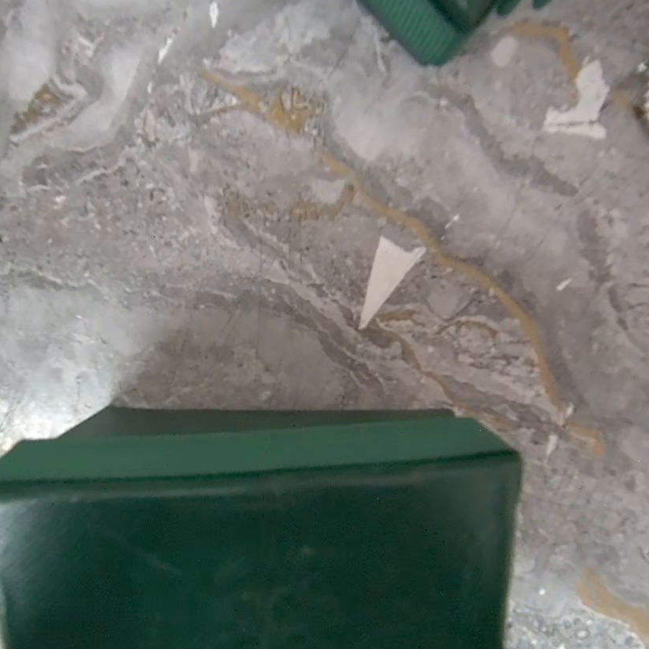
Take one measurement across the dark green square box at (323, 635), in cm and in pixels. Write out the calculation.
Physical size: about 7.9 cm
Edges: (2, 635), (503, 635)
Size in the image = 503 - 2 = 501 px
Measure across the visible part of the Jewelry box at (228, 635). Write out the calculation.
Physical size: about 7.9 cm
Edges: (2, 635), (503, 635)
Size in the image = 503 - 2 = 501 px
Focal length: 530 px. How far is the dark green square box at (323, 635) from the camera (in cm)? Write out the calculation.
Distance = focal length * physical size / size in the image = 530 * 7.9 / 501 = 8.4 cm
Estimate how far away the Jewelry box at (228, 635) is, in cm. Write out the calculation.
Distance = focal length * physical size / size in the image = 530 * 7.9 / 501 = 8.4 cm
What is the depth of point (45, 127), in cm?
11.7
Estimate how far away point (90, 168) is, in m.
0.118
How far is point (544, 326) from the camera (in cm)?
11.8
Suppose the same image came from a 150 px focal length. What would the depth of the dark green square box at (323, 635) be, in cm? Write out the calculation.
Distance = focal length * physical size / size in the image = 150 * 7.9 / 501 = 2.4 cm
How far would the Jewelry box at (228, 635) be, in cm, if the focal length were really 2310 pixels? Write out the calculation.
Distance = focal length * physical size / size in the image = 2310 * 7.9 / 501 = 36.4 cm
